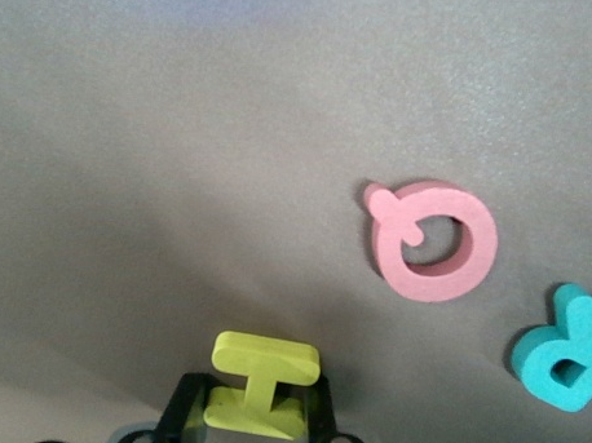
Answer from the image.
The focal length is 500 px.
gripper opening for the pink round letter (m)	0.03
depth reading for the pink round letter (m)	0.13
